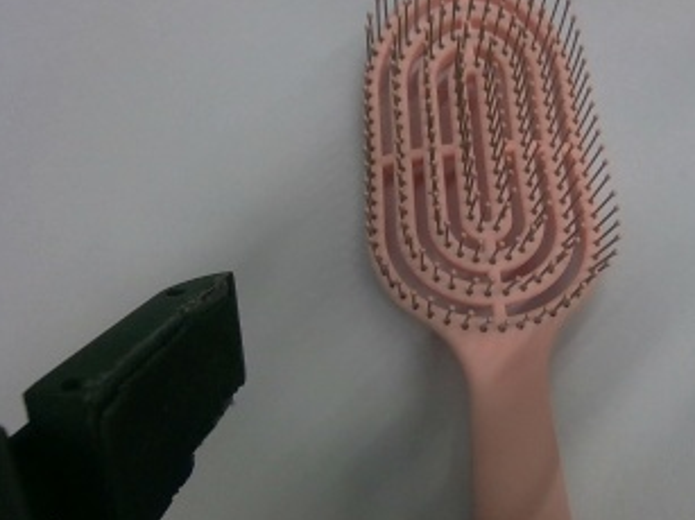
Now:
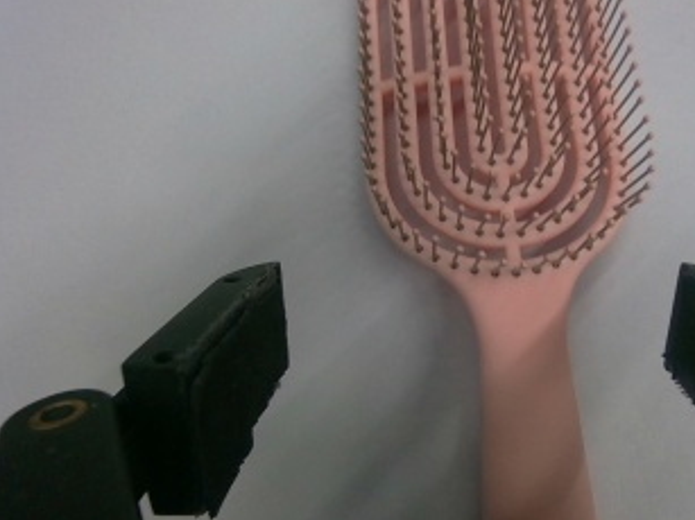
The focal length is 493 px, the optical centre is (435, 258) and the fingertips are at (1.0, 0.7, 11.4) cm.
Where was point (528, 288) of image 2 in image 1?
[513, 342]
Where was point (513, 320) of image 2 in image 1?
[499, 371]
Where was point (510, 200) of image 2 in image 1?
[496, 263]
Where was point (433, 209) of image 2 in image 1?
[428, 270]
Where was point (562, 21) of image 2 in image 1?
[541, 105]
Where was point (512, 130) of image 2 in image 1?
[498, 200]
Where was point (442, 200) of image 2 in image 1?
[437, 263]
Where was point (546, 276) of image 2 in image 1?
[529, 331]
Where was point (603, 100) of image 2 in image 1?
[577, 175]
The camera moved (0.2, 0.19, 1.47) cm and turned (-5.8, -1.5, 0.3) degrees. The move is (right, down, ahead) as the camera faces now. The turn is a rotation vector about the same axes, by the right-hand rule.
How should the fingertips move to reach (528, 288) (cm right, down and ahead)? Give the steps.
Same point in image 1: (513, 342)
Lens distortion: small
With the camera's turn undone = (513, 342) rotated by (5.8, 1.5, -0.3) degrees = (526, 291)
Parallax in y = 291 − 288 = 3 px, too small to triangulate
Depth ≈ 12.3 cm
Right of the camera = (x − centre x) × depth / focal length = (528 − 435) × 12.3 / 493 = 2.3 cm
Down from the camera = (y − centre y) × depth / focal length = (288 − 258) × 12.3 / 493 = 0.7 cm
From the fingertips = (right, down, depth) − fingertips = (2.3, 0.7, 12.3) − (1.0, 0.7, 11.4) = (1.3, 0.0, 0.9) cm
Would closing now pinch that exact spot? maybe
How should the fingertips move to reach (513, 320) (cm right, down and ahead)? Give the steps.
Same point in image 1: (499, 371)
Lens distortion: small
With the camera's turn undone = (499, 371) rotated by (5.8, 1.5, -0.3) degrees = (511, 319)
Parallax in x = 511 − 513 = -2 px, too small to triangulate
Depth ≈ 12.2 cm
Right of the camera = (x − centre x) × depth / focal length = (513 − 435) × 12.2 / 493 = 1.9 cm
Down from the camera = (y − centre y) × depth / focal length = (320 − 258) × 12.2 / 493 = 1.5 cm
From the fingertips = (right, down, depth) − fingertips = (1.9, 1.5, 12.2) − (1.0, 0.7, 11.4) = (0.9, 0.8, 0.8) cm
Would closing now pinch that exact spot? maybe
